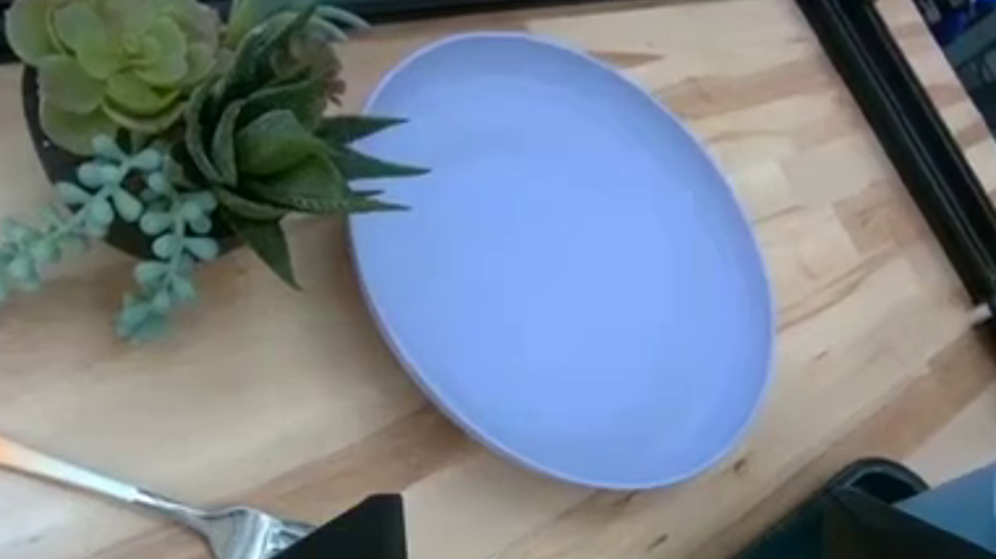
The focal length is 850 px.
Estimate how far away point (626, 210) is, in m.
0.497
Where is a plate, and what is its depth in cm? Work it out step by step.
Position in the image: (563, 272)
Edge pixels: (379, 83), (735, 440)
Span in pixels = sqrt((735 - 379)**2 + (440 - 83)**2) = 504 px
Real span ~ 25.0 cm
Distance from the camera = focal length * real span / span in pixels = 850 * 25.0 / 504 = 42.2 cm
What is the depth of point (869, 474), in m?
0.505
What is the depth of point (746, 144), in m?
0.587
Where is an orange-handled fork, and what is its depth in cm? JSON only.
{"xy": [249, 534], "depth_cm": 32.6}
